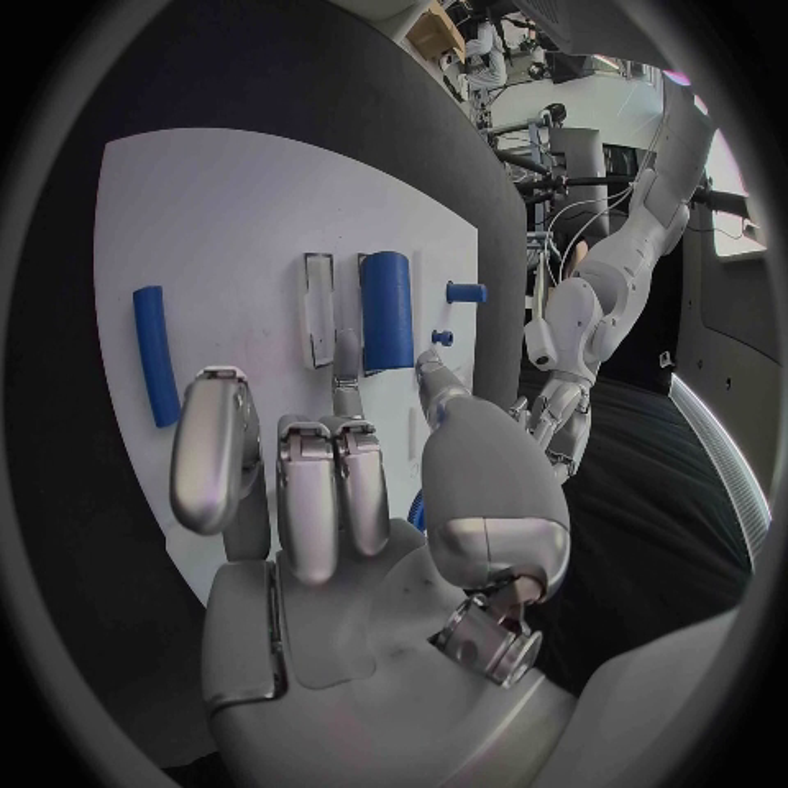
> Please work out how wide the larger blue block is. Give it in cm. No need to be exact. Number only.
3
